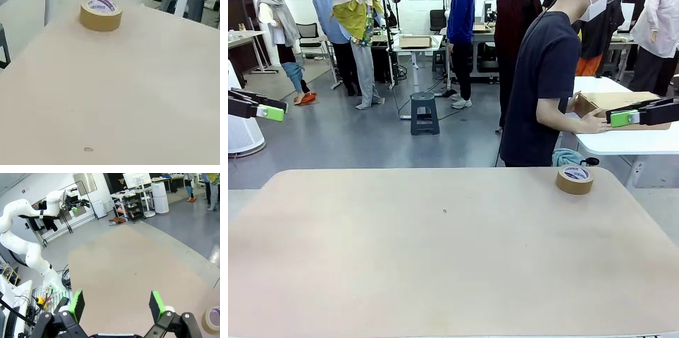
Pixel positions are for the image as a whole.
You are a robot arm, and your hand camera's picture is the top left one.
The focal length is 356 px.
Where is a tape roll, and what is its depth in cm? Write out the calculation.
Pixel: (99, 15)
Edge pixels: (78, 15), (121, 15)
Apparent span = 121 − 78 = 43 px
Real span ≈ 10.9 cm
Distance from the camera = focal length × real span ÷ apparent span = 356 × 10.9 ÷ 43 = 90.2 cm
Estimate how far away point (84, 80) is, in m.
0.75
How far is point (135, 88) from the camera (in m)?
0.74
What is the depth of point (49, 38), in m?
0.84
